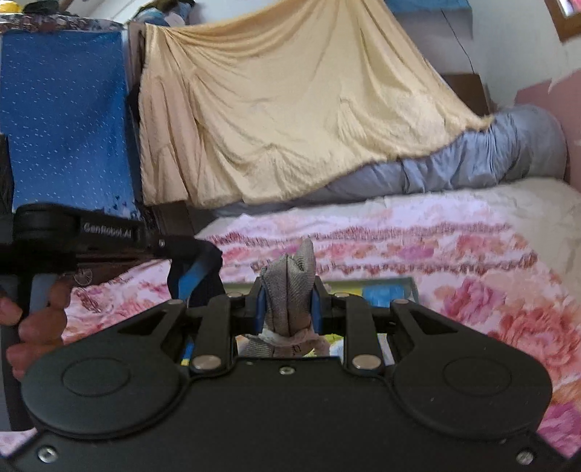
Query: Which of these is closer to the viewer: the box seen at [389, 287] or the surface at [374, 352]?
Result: surface at [374, 352]
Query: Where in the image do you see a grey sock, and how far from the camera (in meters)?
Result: [291, 287], 0.12 meters
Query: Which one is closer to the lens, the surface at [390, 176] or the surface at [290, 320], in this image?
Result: surface at [290, 320]
